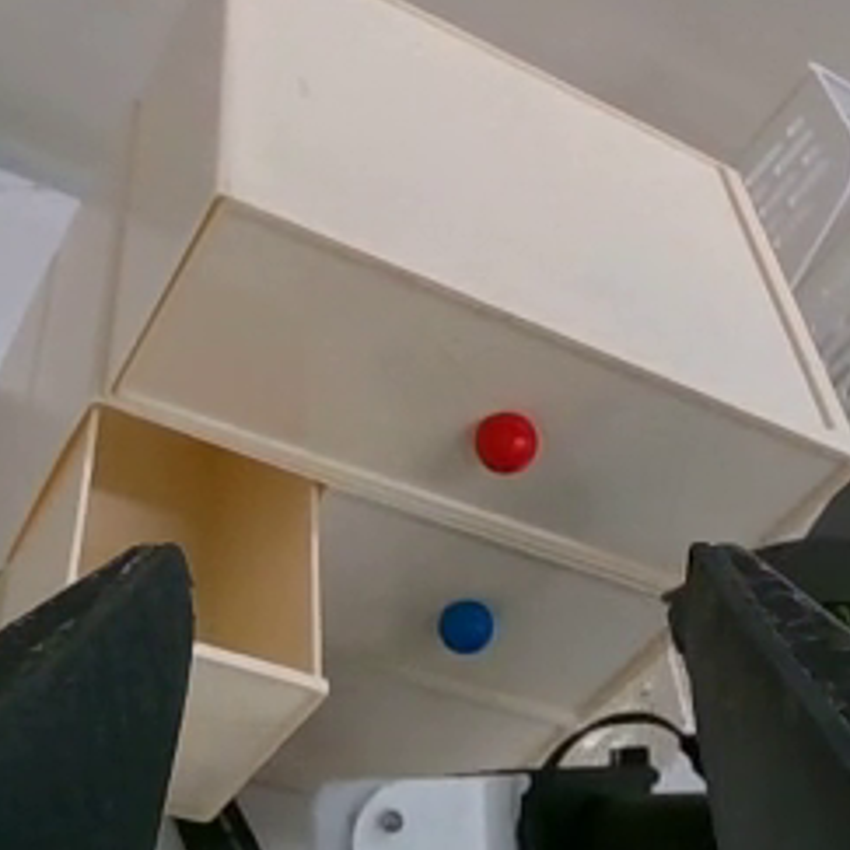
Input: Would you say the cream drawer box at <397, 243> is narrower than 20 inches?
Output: Yes.
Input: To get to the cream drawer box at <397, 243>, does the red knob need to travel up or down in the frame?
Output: up
